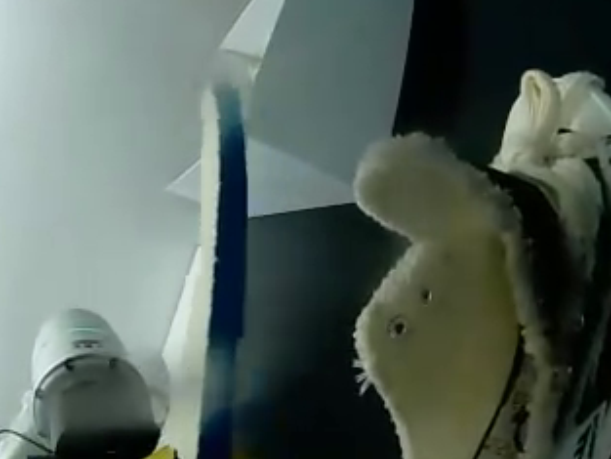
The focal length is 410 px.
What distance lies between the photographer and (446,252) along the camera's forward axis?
0.523 ft

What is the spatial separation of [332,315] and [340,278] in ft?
0.115

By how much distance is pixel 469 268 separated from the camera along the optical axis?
159mm

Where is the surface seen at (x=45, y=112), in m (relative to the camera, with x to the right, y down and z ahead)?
(-0.924, -0.484, 1.276)

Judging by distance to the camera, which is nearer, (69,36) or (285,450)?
(285,450)

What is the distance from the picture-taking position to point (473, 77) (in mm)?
306

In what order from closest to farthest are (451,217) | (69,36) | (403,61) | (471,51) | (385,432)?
(451,217)
(385,432)
(471,51)
(403,61)
(69,36)

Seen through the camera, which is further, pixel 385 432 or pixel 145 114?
pixel 145 114

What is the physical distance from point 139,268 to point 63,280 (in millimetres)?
294

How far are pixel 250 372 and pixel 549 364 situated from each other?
16.60 inches

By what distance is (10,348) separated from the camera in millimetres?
1195

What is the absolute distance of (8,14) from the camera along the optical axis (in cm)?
119.1

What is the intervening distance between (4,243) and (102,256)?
38.4cm

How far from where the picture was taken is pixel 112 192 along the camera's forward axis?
139.3cm

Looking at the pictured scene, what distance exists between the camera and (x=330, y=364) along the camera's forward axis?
0.342m

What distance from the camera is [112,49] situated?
1379 mm

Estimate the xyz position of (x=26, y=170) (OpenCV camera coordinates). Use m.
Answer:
(-0.990, -0.258, 1.247)

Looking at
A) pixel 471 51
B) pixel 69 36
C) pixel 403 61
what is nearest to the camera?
pixel 471 51

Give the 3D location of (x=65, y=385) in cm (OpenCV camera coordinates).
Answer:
(-15.7, 10.2, 22.5)

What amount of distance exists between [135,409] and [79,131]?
1418 millimetres

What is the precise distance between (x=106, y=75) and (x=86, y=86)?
8.8 centimetres

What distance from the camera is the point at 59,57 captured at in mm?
1292

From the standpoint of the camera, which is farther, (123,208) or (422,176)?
(123,208)
